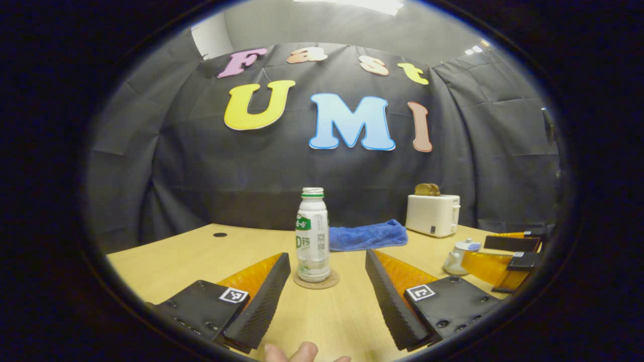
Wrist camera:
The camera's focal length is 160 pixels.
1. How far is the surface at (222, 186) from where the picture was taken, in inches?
25.3 inches or so.
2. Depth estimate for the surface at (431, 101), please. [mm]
Maybe 686 millimetres.
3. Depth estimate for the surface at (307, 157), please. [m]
That's 0.649 metres.
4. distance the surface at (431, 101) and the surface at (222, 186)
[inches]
Looks like 49.8 inches.
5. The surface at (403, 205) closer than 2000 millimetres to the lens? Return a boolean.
true
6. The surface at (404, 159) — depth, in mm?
656 millimetres, roughly.
